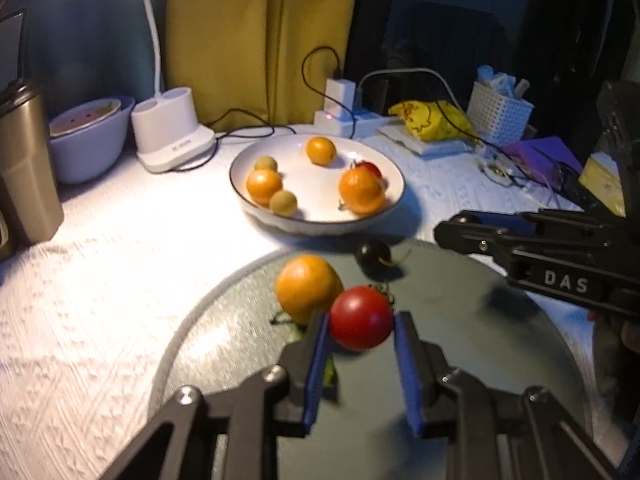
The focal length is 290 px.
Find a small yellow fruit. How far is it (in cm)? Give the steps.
Position in the image: (284, 199)
Endpoints: (270, 198), (297, 207)
Size in pixels = √((297 − 270)² + (207 − 198)²) = 28 px
Real size ≈ 2.5 cm
Depth = focal length × real size ÷ size in pixels = 290 × 2.5 ÷ 28 = 25.9 cm
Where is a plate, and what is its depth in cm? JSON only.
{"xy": [315, 180], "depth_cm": 30.8}
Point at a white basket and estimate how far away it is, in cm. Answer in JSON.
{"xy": [499, 118], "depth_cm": 44.6}
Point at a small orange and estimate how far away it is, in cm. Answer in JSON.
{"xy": [263, 182], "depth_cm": 24.6}
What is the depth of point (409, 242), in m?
0.265
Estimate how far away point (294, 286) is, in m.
0.160
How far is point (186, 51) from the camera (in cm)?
26.7
